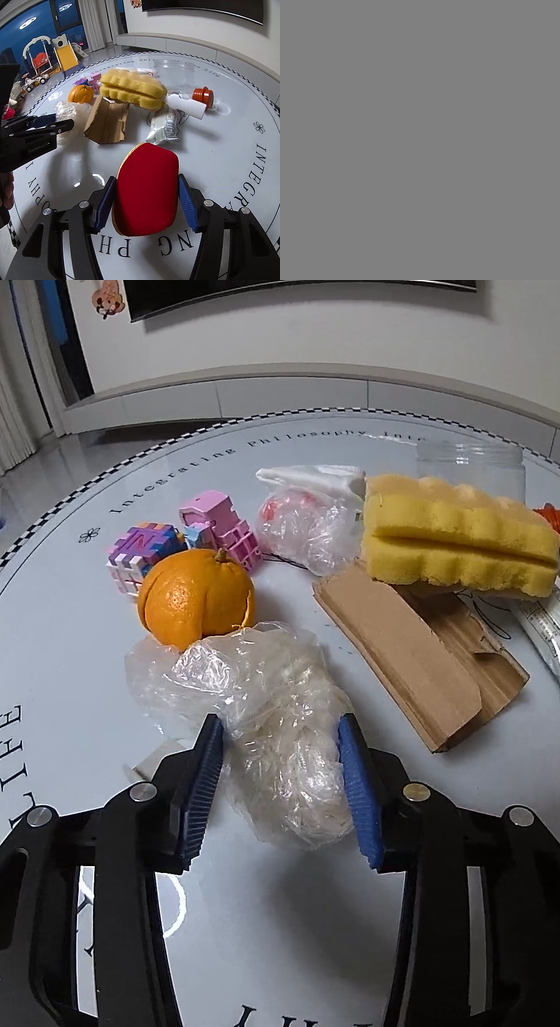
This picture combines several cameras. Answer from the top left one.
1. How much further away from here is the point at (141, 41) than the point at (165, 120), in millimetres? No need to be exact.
1334
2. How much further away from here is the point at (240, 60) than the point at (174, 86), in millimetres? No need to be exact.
451
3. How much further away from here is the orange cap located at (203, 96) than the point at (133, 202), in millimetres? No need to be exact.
102
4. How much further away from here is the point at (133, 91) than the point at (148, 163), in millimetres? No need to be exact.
71
